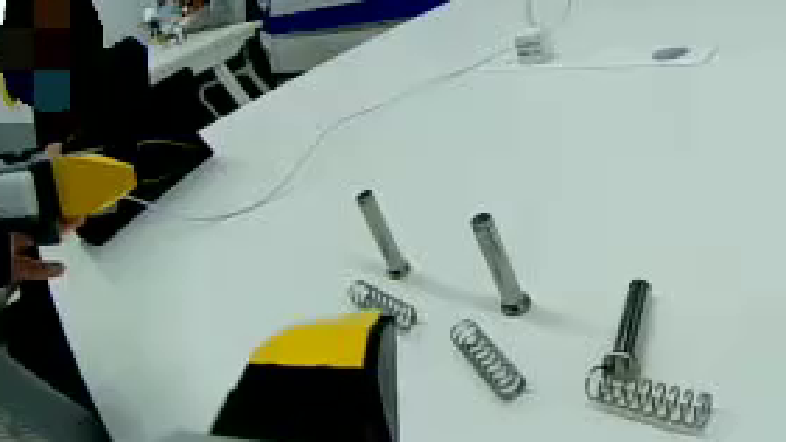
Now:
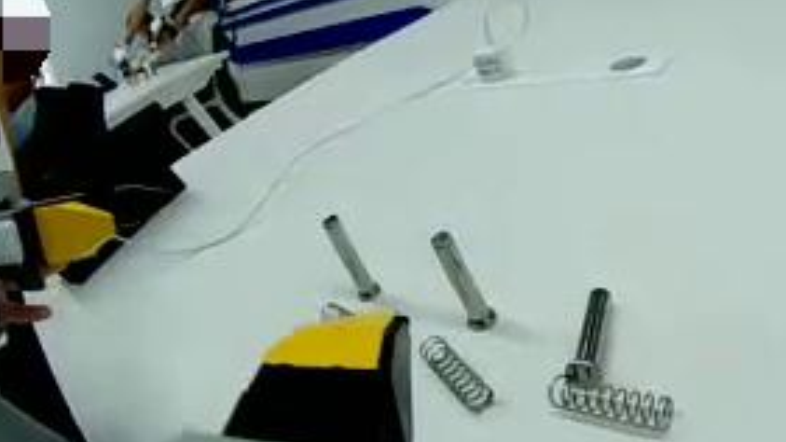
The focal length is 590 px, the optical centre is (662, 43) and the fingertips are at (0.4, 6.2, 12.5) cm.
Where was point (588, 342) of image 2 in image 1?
[626, 334]
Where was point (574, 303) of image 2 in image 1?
[613, 293]
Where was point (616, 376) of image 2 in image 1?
[653, 369]
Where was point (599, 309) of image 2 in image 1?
[639, 300]
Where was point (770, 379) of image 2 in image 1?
out of view
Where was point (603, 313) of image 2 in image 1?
[642, 304]
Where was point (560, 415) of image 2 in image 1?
[595, 407]
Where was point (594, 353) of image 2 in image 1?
[632, 346]
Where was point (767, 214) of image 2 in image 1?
out of view
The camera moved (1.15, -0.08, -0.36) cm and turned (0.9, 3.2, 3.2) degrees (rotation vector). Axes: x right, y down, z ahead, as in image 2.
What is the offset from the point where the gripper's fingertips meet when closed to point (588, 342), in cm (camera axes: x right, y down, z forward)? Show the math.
Same point in image 1: (626, 334)
Lens distortion: too large to triangulate
Estimated depth ≈ 23.9 cm
Right of the camera ≈ -3.3 cm
Down from the camera ≈ 13.4 cm
Offset = (right, down, depth) − fingertips = (-3.3, 13.4, 23.9) − (0.4, 6.2, 12.5) = (-3.7, 7.2, 11.4) cm
Between the fingers? no
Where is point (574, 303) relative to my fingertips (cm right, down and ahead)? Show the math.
Same point in image 1: (613, 293)
Lens distortion: too large to triangulate
Estimated depth ≈ 28.5 cm
Right of the camera ≈ -4.6 cm
Down from the camera ≈ 13.6 cm
Offset = (right, down, depth) − fingertips = (-4.6, 13.6, 28.5) − (0.4, 6.2, 12.5) = (-5.0, 7.4, 16.0) cm
Between the fingers? no
